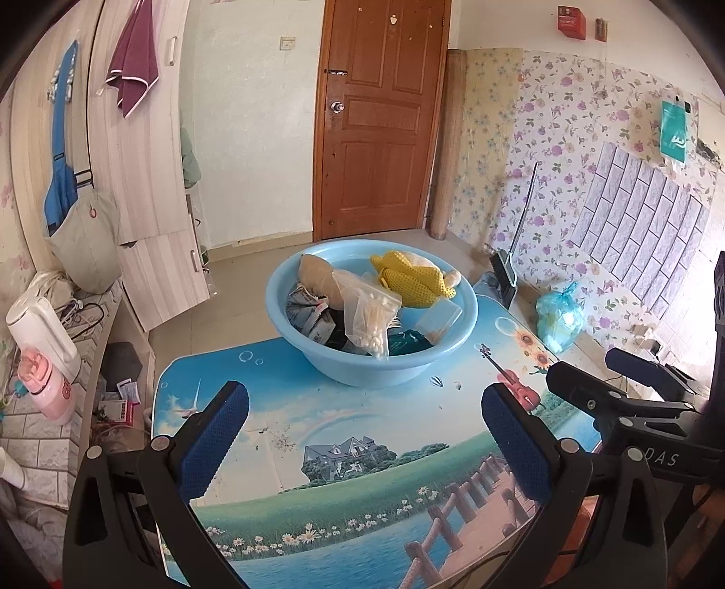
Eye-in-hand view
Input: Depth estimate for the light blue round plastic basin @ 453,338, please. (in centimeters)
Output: 26cm
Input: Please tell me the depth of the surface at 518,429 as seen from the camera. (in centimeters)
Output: 8cm
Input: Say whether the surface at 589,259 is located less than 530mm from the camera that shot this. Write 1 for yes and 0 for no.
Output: 0
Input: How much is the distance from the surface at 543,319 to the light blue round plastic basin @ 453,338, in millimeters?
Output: 1226mm
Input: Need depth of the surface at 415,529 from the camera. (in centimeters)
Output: 19cm
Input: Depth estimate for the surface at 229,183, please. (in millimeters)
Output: 1328mm
